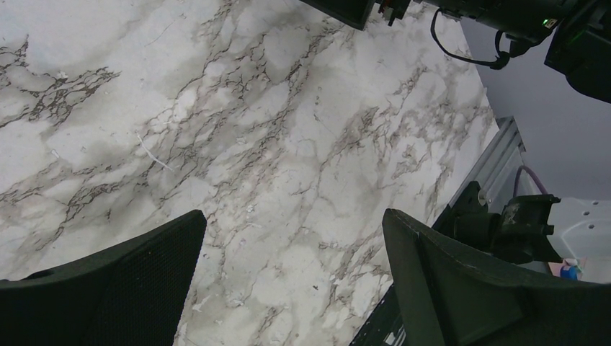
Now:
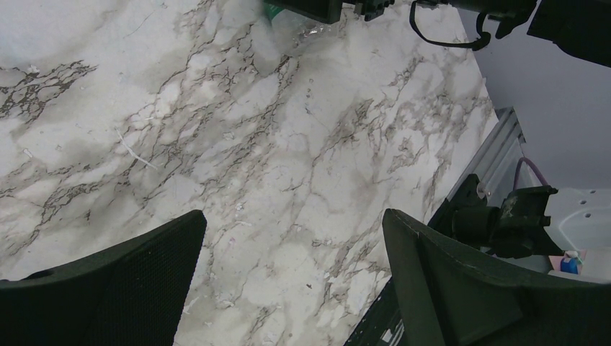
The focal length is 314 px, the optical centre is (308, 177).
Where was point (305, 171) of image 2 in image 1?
[313, 175]
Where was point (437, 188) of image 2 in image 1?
[439, 194]
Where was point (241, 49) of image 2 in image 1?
[254, 57]
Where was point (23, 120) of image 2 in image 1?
[52, 123]
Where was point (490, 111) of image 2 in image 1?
[491, 120]
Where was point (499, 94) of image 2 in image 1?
[500, 103]
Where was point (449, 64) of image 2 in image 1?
[451, 74]
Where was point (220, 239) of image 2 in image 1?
[231, 240]
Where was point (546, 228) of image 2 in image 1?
[549, 237]
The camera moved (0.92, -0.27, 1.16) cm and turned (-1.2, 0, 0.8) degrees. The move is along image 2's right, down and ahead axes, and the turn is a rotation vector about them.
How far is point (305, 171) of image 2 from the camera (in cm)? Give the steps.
Same point in image 1: (313, 175)
Lens distortion: small
Corrected for the turn = (313, 175) rotated by (1.2, 0, -0.8) degrees = (313, 168)
Shift in x = 313 - 305 = 8 px, too small to triangulate
Depth: about 34.9 cm
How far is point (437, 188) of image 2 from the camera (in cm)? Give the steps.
Same point in image 1: (439, 194)
Lens distortion: small
Corrected for the turn = (439, 194) rotated by (1.2, 0, -0.8) degrees = (439, 186)
Shift in x = 439 - 437 = 2 px, too small to triangulate
Depth: about 49.3 cm
